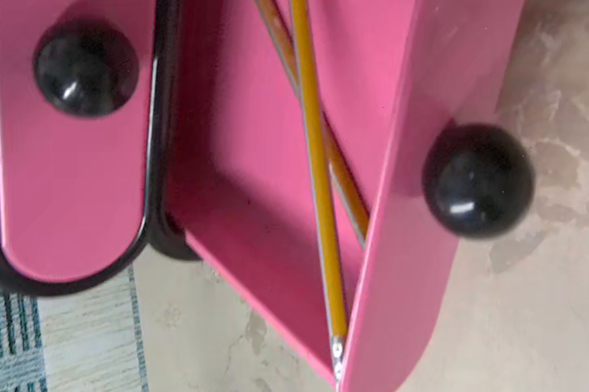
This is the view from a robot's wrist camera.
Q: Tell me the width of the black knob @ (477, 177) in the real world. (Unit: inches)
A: 1.2 in
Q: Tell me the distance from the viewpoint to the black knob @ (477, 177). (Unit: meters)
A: 0.150 m
